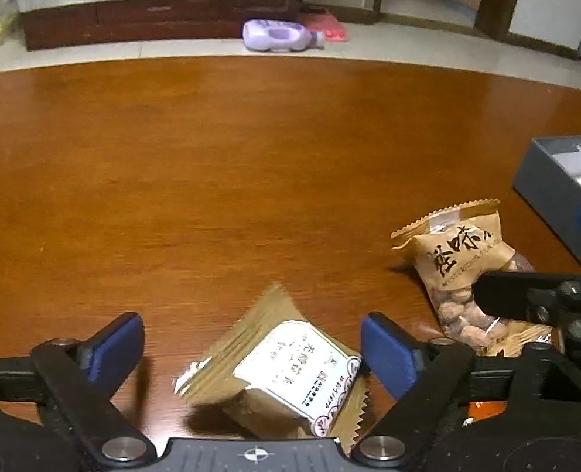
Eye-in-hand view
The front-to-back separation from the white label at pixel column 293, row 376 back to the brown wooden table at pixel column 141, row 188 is 110mm.
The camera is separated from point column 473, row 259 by 193mm.
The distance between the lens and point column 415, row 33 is 2130mm.
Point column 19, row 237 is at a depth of 208mm.
